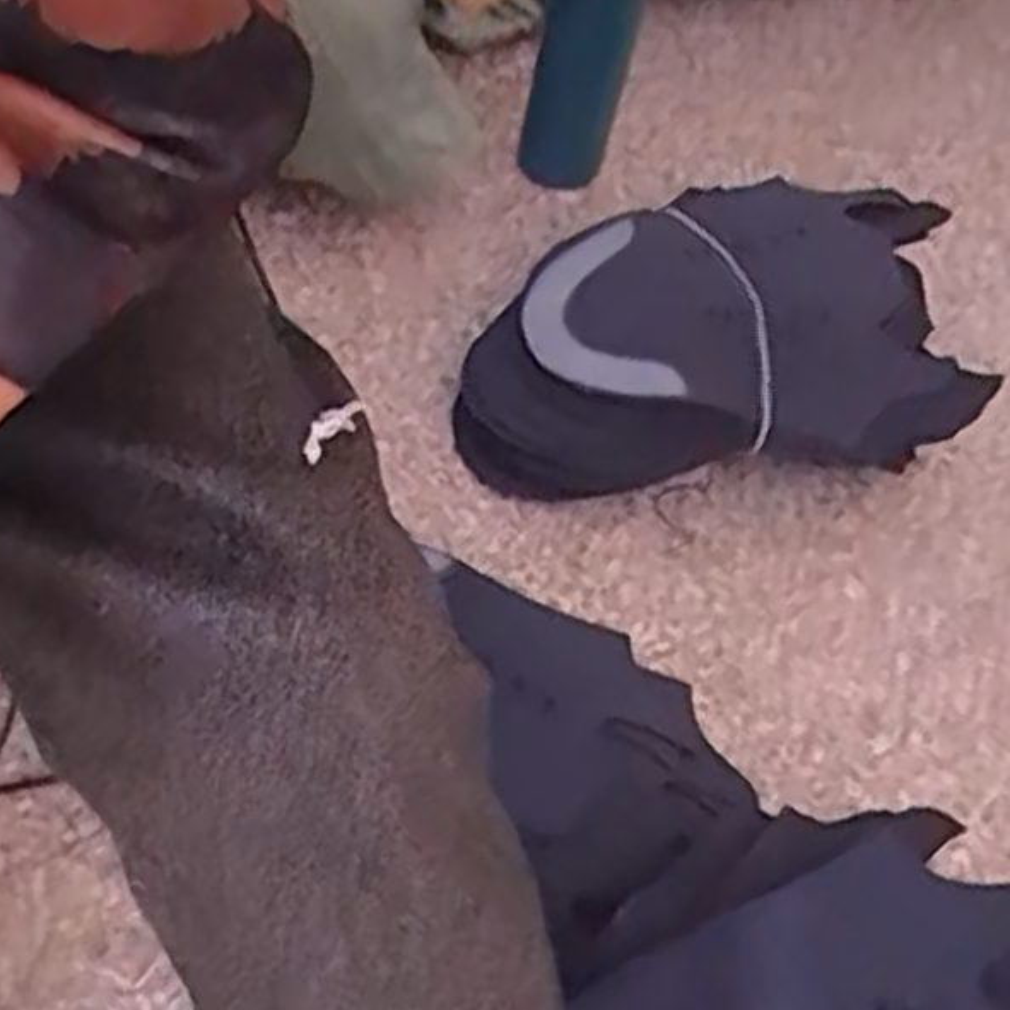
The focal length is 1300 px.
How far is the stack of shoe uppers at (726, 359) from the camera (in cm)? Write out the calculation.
Opposite edges: (454, 434), (1002, 379)
Physical span ≈ 33.4 cm
Span in the image = √((1002 - 454)² + (434 - 379)²) = 551 px
Distance = focal length · physical span / span in the image = 1300 · 33.4 / 551 = 78.8 cm
